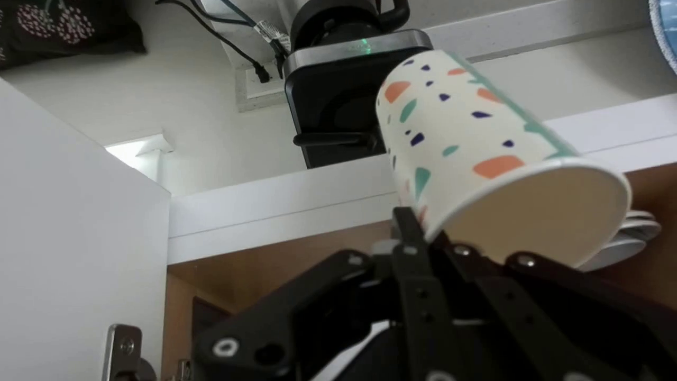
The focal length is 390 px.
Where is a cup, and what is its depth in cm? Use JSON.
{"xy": [480, 186], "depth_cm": 13.2}
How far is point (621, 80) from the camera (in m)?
0.690
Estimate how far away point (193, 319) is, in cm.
28.0
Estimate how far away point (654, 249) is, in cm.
30.1
